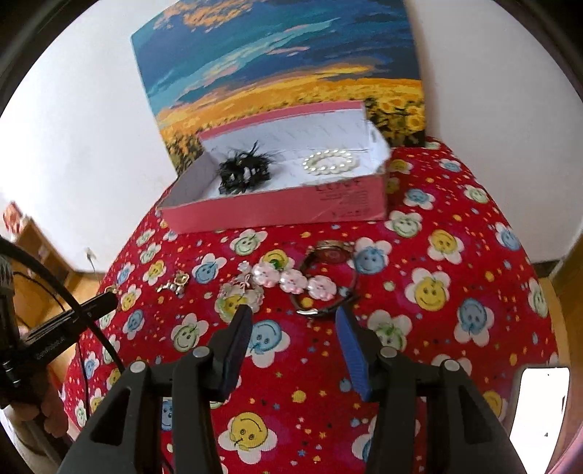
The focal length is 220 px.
- For the surface at (187, 102) and the surface at (298, 437), how much farther from the camera is the first (inches)?
- Something like 8.1in.
- Need depth of the surface at (259, 364) from the camera. Answer in inches.
- About 5.6in from the camera.
- Estimate how far the surface at (259, 364) lies from the surface at (309, 264) in the physical scene. Answer in inches.
- About 3.7in apart.
- In three-dimensional space, how far apart are the surface at (298, 437) and the surface at (302, 342) (inches)?
- I get 2.7in.
- Next, the distance between the surface at (196, 87) and the surface at (187, 102). Answer in inches.
- The distance is about 1.4in.
- the depth at the surface at (309, 264) (inches)?
- 7.6in from the camera.
- does the surface at (302, 342) sit closer to the lens than the surface at (196, 87) does
True or false?
- True.
- Determine whether the surface at (297, 427) is positioned at a distance of less than 2.4in from the camera. True or false?
- False.
